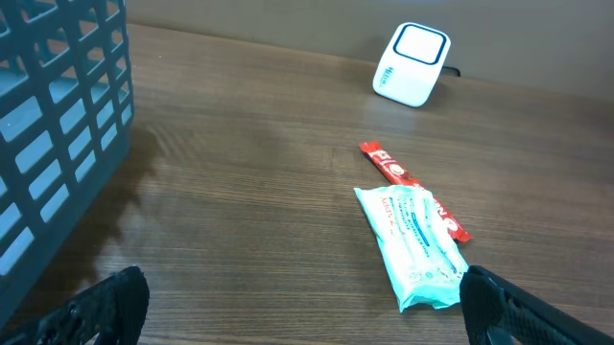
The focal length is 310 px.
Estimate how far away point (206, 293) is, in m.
0.230
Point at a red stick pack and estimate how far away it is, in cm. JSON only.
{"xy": [395, 172], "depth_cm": 35.1}
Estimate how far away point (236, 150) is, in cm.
35.0
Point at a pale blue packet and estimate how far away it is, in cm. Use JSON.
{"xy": [425, 263], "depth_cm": 25.4}
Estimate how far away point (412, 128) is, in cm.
44.8
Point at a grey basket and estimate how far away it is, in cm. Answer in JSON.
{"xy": [67, 103], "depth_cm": 19.2}
